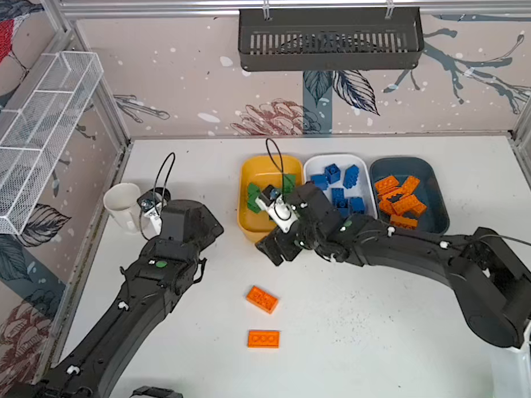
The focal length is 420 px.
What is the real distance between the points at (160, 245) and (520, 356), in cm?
54.0
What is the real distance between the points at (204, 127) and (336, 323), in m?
0.690
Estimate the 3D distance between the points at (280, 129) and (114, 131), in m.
0.484
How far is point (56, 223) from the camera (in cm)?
95.9
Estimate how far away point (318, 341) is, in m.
0.865
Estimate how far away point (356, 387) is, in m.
0.806
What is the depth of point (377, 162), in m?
1.079
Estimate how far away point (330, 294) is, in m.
0.927
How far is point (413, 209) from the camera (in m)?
1.034
